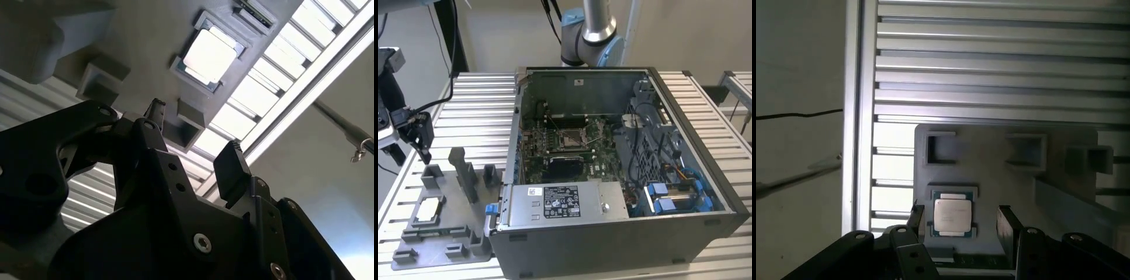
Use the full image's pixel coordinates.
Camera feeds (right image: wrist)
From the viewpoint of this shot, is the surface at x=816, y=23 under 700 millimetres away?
Nope

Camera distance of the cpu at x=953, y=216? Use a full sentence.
The distance from the camera to the cpu at x=953, y=216 is 261 millimetres.

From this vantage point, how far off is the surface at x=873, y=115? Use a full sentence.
The scene depth at the surface at x=873, y=115 is 281 millimetres.

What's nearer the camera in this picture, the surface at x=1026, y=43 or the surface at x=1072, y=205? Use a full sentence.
Depth-wise, of the surface at x=1026, y=43 and the surface at x=1072, y=205, the nearer is the surface at x=1072, y=205.

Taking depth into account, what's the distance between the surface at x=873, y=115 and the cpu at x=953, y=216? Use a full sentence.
Between the surface at x=873, y=115 and the cpu at x=953, y=216, the distance is 153 millimetres.

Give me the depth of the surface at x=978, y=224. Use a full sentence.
Along the camera's viewing axis, the surface at x=978, y=224 is 276 millimetres out.

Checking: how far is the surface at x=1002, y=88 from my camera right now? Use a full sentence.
The z-distance from the camera to the surface at x=1002, y=88 is 277 millimetres.

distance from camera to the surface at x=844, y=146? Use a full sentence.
By my estimate, the surface at x=844, y=146 is 282 millimetres from the camera.

